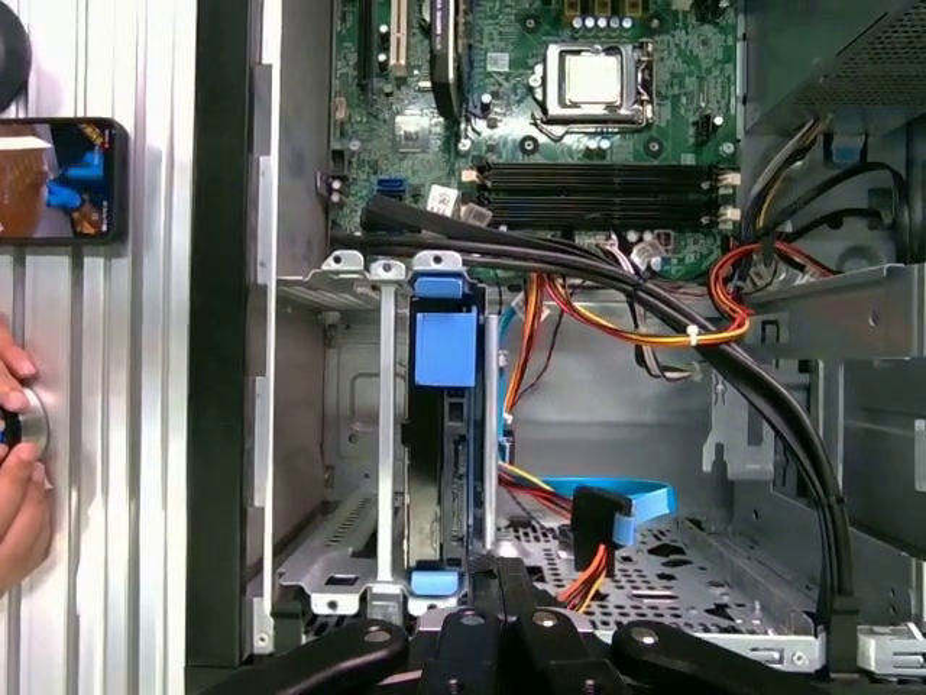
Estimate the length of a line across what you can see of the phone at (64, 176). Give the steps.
True size ≈ 7.9 cm
Edges: (64, 118), (64, 243)
Apparent size = 243 − 118 = 125 px
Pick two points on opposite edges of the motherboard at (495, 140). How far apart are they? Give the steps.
True size ≈ 24.2 cm
Edges: (332, 140), (737, 140)
Apparent size = 737 − 332 = 405 px
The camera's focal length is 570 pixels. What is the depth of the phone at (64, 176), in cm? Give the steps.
Depth = focal length × true size / apparent size = 570 × 7.9 / 125 = 36.0 cm
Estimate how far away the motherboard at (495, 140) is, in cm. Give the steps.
Depth = focal length × true size / apparent size = 570 × 24.2 / 405 = 34.1 cm
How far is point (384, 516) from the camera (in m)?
0.205
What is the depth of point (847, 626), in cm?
18.9
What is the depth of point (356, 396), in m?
0.357
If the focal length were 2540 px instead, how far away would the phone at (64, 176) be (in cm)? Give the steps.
Depth = focal length × true size / apparent size = 2540 × 7.9 / 125 = 160.5 cm
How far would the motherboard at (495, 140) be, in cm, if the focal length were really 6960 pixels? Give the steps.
Depth = focal length × true size / apparent size = 6960 × 24.2 / 405 = 415.9 cm
